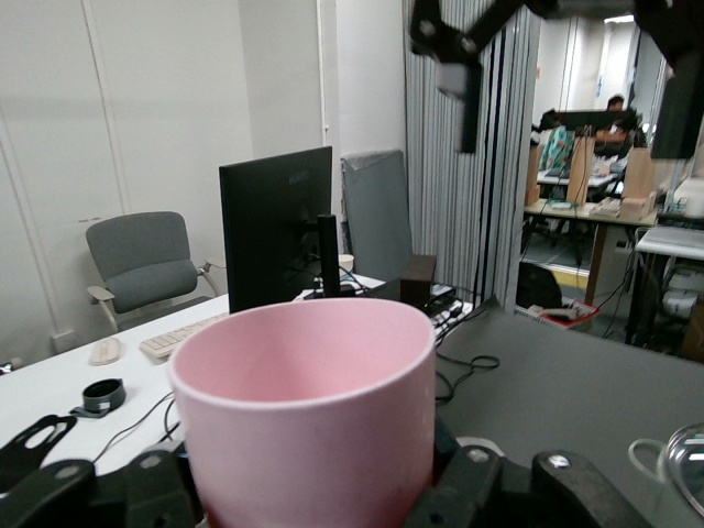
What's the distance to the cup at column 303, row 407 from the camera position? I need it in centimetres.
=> about 8 centimetres
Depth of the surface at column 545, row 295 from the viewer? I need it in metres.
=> about 2.49 metres
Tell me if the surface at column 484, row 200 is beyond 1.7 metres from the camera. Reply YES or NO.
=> NO
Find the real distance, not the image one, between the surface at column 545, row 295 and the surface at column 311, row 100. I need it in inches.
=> about 67 inches
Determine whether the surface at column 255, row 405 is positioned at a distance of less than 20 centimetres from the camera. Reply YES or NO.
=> YES
